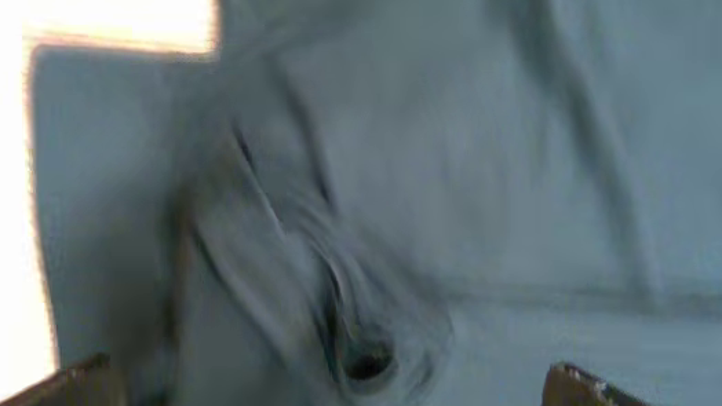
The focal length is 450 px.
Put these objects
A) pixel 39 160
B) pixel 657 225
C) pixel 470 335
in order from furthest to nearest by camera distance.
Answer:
1. pixel 657 225
2. pixel 470 335
3. pixel 39 160

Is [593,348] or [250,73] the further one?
[593,348]

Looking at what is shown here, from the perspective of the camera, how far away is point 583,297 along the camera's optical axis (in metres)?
0.25

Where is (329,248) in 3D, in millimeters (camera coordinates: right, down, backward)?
(-16, 23, -227)

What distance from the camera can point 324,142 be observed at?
0.23 meters

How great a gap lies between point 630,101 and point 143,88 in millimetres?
258

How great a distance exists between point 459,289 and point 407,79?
114 millimetres

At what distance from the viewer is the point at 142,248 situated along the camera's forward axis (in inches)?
8.24

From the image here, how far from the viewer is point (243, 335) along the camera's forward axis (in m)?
0.22

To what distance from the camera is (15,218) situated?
0.20 metres

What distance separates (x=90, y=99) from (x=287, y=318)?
0.14 metres

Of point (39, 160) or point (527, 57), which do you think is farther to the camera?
point (527, 57)

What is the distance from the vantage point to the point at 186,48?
215mm

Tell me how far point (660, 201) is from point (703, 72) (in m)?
0.08

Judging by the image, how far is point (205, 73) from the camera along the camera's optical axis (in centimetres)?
21.7

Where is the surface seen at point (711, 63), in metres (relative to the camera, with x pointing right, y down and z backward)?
(0.199, -0.079, -0.269)

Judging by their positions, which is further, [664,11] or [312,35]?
[664,11]

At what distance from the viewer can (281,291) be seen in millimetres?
222

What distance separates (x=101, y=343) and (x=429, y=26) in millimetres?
228

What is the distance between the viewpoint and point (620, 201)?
25.8 centimetres

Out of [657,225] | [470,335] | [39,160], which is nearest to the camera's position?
[39,160]

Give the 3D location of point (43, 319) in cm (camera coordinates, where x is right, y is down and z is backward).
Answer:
(-15.1, 5.6, -20.0)

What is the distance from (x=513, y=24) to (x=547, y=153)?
0.07 m
